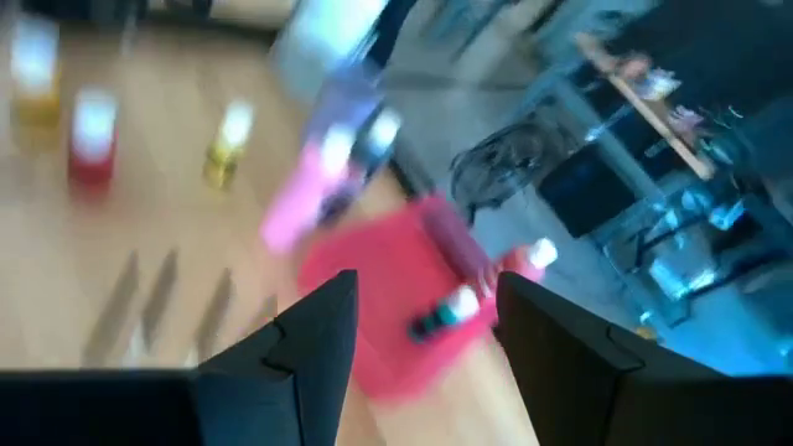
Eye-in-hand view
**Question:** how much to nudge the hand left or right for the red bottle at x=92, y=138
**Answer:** From here, 25.9 centimeters left.

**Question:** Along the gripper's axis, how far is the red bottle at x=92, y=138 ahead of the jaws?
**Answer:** 23.4 centimeters from the fingertips.

